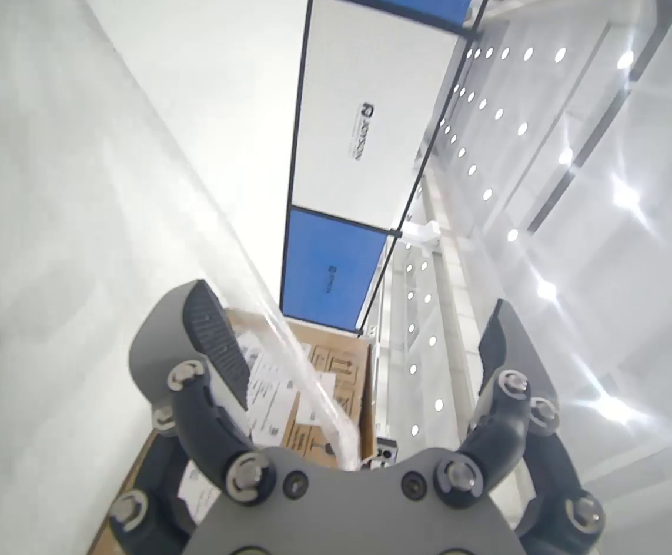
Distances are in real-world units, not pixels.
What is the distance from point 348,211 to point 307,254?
66.4 cm

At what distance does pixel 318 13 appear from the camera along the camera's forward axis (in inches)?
70.20

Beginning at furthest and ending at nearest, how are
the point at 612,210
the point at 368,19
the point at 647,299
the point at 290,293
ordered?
1. the point at 612,210
2. the point at 647,299
3. the point at 290,293
4. the point at 368,19

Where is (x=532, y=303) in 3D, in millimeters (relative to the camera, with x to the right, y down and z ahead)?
(6422, 842, 8638)

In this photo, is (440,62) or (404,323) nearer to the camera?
(440,62)

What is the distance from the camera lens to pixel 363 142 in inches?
87.16

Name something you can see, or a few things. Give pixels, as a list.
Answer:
- clear tape strip (297, 355)
- box (358, 365)

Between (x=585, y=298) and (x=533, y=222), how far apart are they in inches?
125.09

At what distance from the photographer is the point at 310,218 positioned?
269.4cm

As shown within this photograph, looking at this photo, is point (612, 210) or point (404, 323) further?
point (404, 323)

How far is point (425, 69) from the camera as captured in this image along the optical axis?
185.0 cm

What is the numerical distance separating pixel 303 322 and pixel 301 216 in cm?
147.6

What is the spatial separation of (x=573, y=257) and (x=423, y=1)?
28.984ft

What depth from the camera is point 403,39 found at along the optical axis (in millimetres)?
1774

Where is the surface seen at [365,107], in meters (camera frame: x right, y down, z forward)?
(0.218, -1.241, 2.061)

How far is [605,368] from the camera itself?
629.4 cm

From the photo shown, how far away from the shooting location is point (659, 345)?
524.6 cm

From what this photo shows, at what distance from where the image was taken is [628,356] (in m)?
5.833
